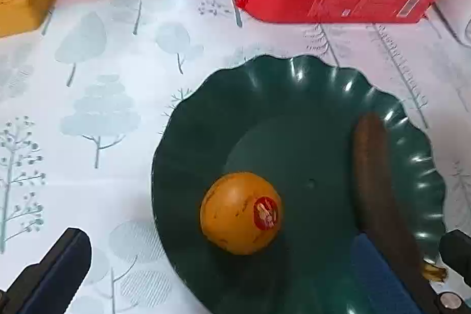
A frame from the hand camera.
1. The dark green scalloped plate at pixel column 277, row 118 stays put; if you carried the yellow box at pixel column 5, row 3 there, would you move it right or left across the image?
right
2. Is the orange-yellow round fruit at pixel column 240, row 211 more than 3 centimetres wide? (yes/no)
yes
3. What displacement of the dark green scalloped plate at pixel column 277, row 118, in camera-frame left/right, up/down and forward/back, would make it coincide with the orange-yellow round fruit at pixel column 240, row 211? Answer in centimeters.
left 3.8, down 5.9, back 9.2
